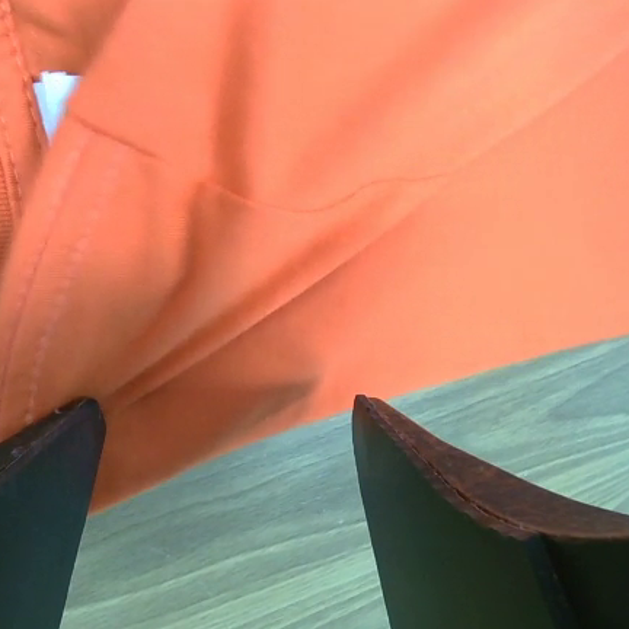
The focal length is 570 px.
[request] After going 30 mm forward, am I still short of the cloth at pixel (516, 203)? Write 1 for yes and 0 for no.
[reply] 1
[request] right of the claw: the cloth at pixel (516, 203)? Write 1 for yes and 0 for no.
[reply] 1
